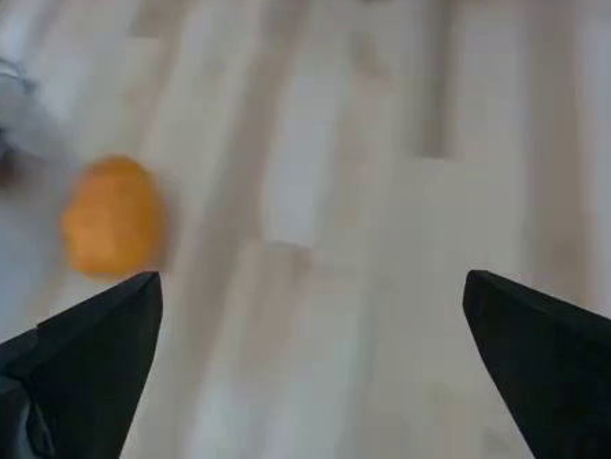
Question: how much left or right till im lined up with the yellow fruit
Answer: Left 111 millimetres.

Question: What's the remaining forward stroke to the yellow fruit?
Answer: Approximately 168 millimetres.

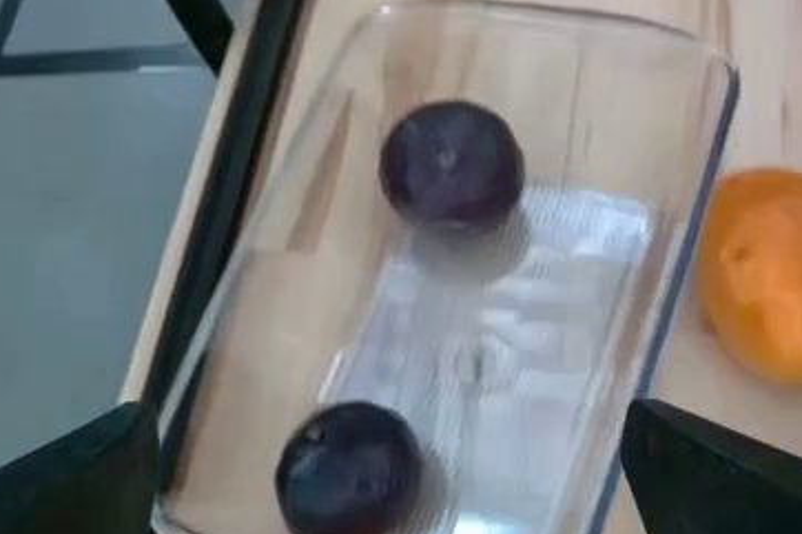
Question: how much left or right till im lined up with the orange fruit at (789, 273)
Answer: Right 161 millimetres.

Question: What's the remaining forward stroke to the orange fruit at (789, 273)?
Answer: Approximately 157 millimetres.

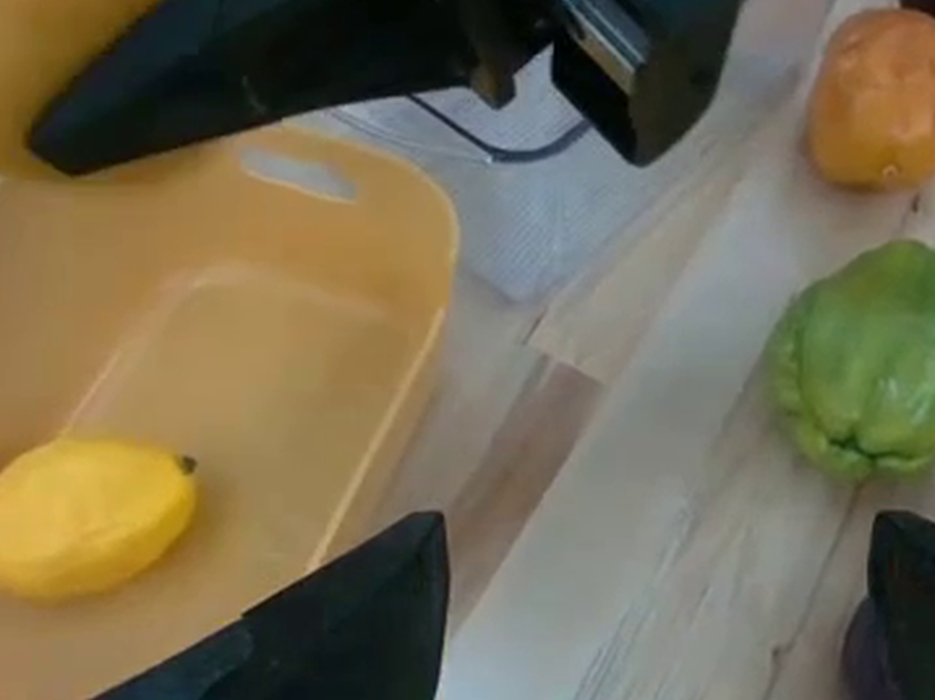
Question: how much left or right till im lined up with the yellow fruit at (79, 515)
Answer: Left 158 millimetres.

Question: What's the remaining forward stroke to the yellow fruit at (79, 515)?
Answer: Approximately 124 millimetres.

